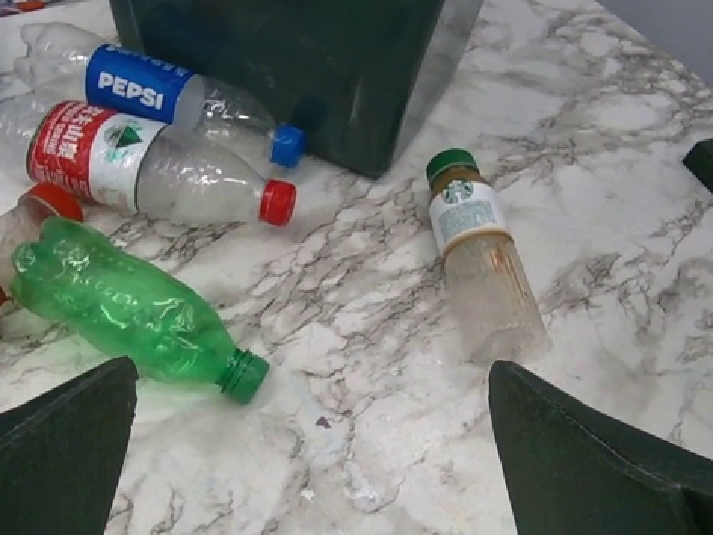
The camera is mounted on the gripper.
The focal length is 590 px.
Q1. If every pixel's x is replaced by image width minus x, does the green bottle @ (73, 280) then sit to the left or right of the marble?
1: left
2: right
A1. 2

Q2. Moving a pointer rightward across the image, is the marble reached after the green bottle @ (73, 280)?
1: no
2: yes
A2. 2

